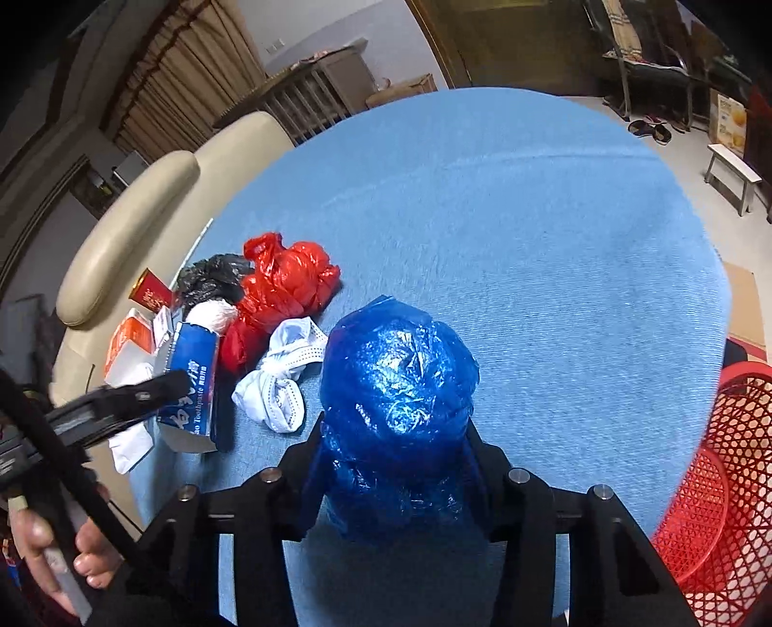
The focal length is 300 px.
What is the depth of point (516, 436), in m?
0.115
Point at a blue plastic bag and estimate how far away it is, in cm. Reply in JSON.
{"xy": [400, 377], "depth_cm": 9.1}
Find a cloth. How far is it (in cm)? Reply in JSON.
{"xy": [266, 395], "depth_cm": 16.0}
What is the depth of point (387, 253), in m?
0.210
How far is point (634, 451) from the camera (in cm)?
8.6
